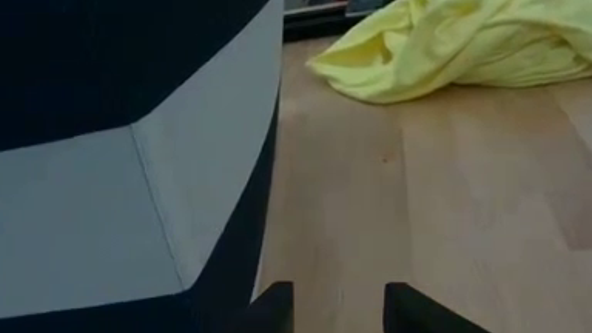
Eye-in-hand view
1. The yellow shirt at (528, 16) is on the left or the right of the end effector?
right
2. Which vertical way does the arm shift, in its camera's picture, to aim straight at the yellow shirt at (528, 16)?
up
